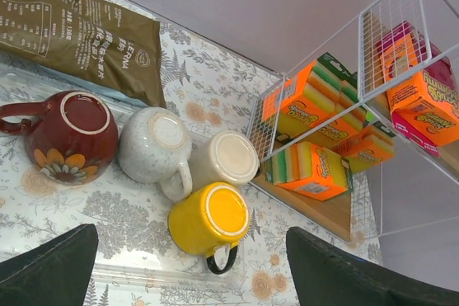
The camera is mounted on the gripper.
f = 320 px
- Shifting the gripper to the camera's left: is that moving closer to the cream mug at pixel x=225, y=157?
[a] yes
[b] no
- [b] no
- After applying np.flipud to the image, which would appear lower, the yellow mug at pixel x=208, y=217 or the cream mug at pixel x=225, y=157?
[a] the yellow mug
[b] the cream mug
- [b] the cream mug
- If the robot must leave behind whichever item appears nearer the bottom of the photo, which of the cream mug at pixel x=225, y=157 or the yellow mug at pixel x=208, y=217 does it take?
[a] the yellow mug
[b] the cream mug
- [b] the cream mug
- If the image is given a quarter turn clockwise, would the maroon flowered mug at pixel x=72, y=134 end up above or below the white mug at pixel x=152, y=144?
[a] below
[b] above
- [b] above
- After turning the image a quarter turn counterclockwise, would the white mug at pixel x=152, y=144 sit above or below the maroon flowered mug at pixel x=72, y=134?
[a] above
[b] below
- [a] above
